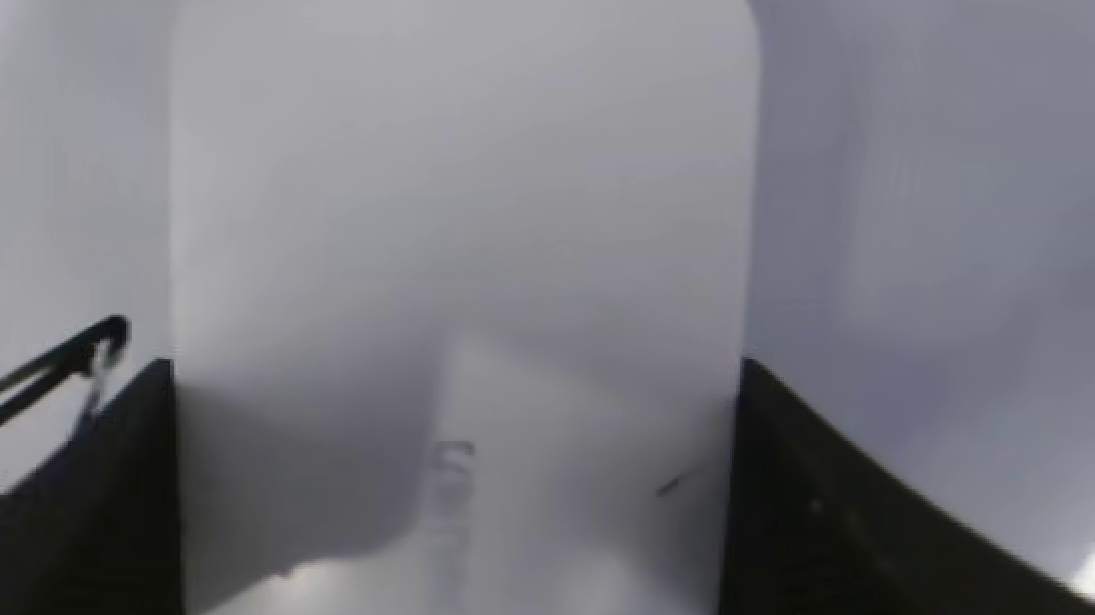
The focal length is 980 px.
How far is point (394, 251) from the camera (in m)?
0.105
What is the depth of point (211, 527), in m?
0.111
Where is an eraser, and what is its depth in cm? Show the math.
Location: (464, 209)
Endpoints: (173, 319), (743, 319)
Size in pixels = 743 - 173 = 570 px
Real size ≈ 6.1 cm
Distance = focal length × real size / size in pixels = 980 × 6.1 / 570 = 10.5 cm
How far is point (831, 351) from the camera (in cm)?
13.0
